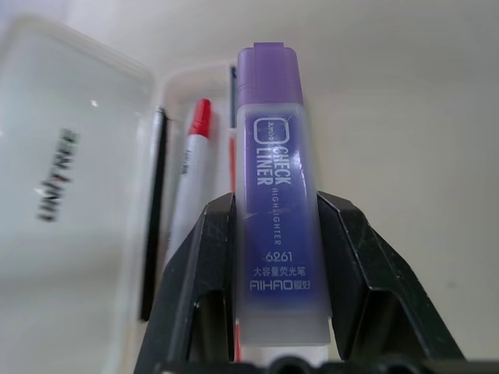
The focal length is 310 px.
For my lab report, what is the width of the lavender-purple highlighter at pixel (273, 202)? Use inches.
0.9 in

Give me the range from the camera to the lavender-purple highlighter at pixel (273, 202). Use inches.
3.4 in

